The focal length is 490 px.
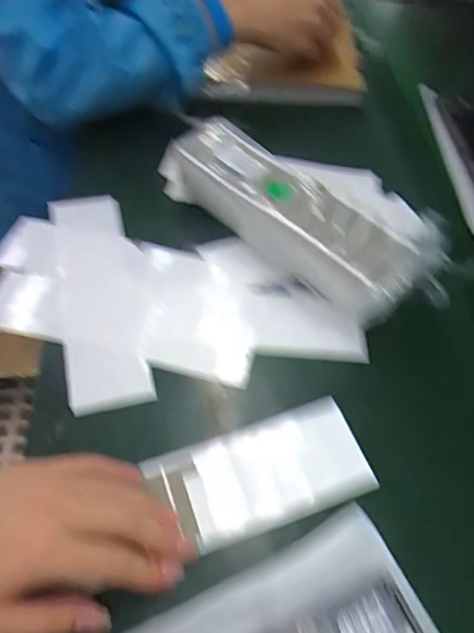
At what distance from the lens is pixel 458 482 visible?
46.5cm

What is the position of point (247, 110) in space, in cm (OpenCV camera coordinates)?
(1.3, -26.1, 62.7)

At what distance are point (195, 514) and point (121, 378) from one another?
0.369 ft

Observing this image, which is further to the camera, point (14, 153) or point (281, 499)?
point (14, 153)

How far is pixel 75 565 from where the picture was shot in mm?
258

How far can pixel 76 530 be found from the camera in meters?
0.26

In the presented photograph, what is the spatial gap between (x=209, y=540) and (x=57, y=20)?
470mm

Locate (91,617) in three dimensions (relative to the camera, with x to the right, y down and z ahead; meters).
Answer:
(-0.078, 0.161, 0.265)

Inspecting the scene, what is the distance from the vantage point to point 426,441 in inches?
17.51

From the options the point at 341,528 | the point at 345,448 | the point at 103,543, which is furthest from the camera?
the point at 345,448

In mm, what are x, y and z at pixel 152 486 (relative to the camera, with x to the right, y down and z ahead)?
(-54, 110, 320)

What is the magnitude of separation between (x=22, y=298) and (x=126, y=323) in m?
0.09

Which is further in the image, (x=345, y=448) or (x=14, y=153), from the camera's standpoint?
(x=14, y=153)

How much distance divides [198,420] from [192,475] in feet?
0.13

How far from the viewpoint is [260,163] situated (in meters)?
0.45

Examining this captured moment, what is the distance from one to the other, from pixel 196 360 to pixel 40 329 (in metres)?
0.12

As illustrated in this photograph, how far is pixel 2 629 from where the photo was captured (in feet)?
0.82

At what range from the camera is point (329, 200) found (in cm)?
41.6

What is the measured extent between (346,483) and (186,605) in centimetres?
12.3

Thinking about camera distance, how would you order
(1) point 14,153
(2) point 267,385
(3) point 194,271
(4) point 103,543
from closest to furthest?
(4) point 103,543 → (2) point 267,385 → (3) point 194,271 → (1) point 14,153

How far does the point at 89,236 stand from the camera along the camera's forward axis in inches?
17.71

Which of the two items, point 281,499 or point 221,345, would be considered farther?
point 221,345

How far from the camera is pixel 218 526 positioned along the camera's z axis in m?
0.31
